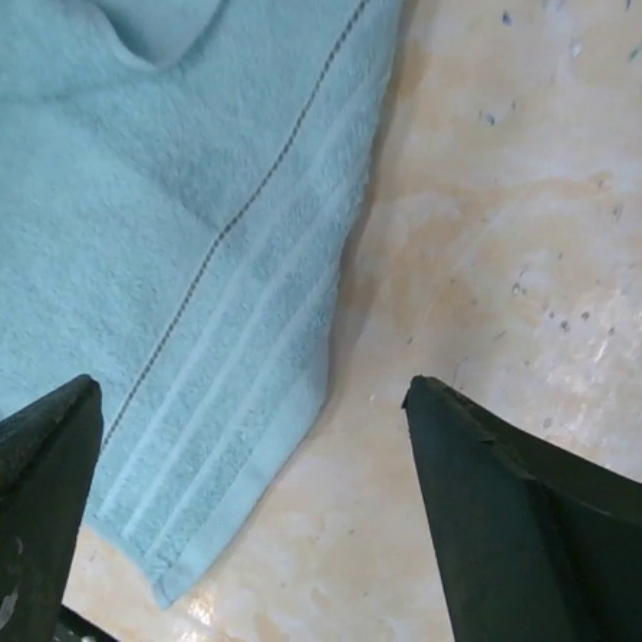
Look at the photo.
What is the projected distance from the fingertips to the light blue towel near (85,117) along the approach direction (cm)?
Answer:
Close to 14.9 cm.
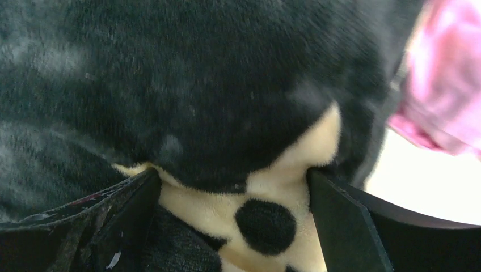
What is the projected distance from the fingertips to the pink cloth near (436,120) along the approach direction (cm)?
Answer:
Close to 3.2 cm.
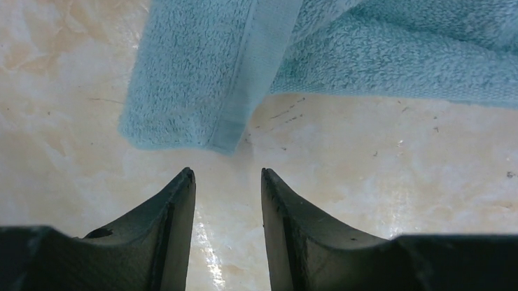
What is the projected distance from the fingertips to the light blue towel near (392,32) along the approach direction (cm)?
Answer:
Close to 2.9 cm.
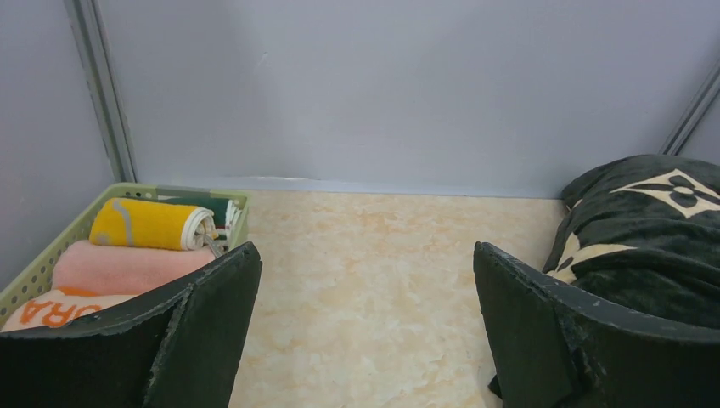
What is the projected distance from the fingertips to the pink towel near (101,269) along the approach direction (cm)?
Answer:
Close to 13.1 cm.
